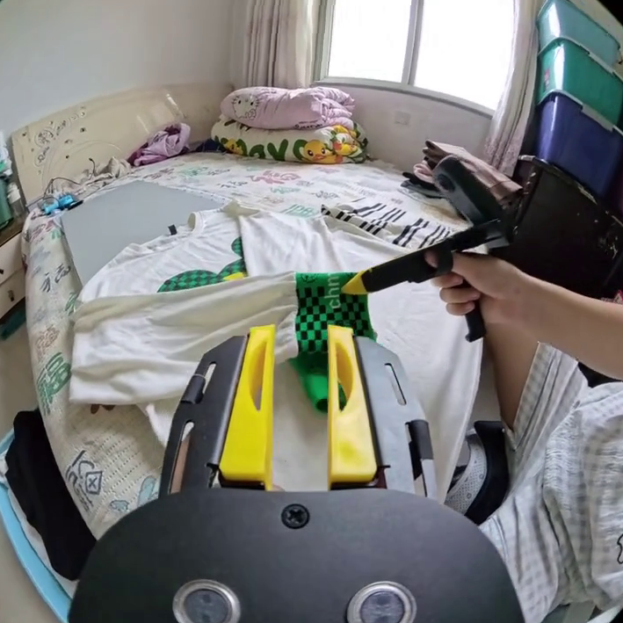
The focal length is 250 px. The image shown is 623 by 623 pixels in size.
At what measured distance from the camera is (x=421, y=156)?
1307mm

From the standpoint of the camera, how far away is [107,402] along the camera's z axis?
0.209 metres

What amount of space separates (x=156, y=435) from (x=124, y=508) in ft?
0.292

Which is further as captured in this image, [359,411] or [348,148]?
[348,148]

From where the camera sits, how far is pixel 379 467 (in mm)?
60

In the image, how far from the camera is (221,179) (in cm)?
87.8

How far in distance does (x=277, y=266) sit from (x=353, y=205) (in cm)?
35.1

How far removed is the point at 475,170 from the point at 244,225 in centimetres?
87.9

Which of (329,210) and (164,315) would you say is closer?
(164,315)

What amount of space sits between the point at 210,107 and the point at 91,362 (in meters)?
2.337

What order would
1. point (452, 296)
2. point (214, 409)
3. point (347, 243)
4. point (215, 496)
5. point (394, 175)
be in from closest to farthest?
point (215, 496) → point (214, 409) → point (452, 296) → point (347, 243) → point (394, 175)

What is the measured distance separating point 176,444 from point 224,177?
42.89 inches

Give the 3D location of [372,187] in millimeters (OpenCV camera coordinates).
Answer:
(243, -493, 899)

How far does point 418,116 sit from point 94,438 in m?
1.926

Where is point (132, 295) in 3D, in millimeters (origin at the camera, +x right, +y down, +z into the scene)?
(-278, -27, 322)

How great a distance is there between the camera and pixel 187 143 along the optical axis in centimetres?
141.1

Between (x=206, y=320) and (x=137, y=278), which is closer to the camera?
(x=206, y=320)

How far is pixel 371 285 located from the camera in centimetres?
22.4

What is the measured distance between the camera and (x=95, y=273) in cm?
39.1

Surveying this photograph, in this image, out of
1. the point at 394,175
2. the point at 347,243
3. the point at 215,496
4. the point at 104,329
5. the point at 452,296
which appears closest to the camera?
the point at 215,496

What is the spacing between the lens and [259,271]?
39.3cm

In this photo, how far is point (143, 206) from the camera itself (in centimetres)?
65.7

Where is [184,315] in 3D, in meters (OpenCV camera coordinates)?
(-0.171, 0.004, 0.304)
